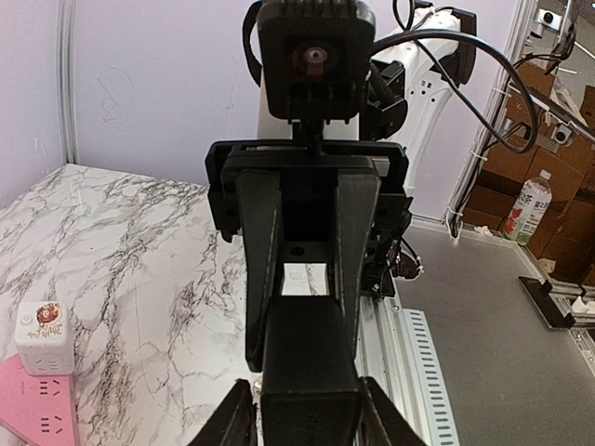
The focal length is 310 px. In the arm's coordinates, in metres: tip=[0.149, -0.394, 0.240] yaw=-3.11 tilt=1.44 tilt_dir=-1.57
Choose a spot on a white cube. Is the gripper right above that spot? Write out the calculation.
White cube: pixel (44, 338)
Going straight down, the gripper lands at: (306, 392)
Gap right in the image ≈ -0.214 m
Gap up in the image ≈ 0.072 m
Image right, in the arm's axes = (cos(yaw), sin(yaw)) = (cos(-3.11), sin(-3.11)) = (-1.000, -0.032)
Image up, in the arm's axes = (-sin(yaw), cos(yaw)) = (0.032, -1.000)
Move = gap right × image right + gap up × image up = -0.214 × (-1.000, -0.032) + 0.072 × (0.032, -1.000) = (0.216, -0.065) m
New position = tip + move = (0.149, -0.394) + (0.216, -0.065) = (0.365, -0.459) m
Length of the move = √(0.216² + (-0.065)²) = 0.226 m
Lined up (within 0.02 m)? 0.226 ≥ 0.02, so no
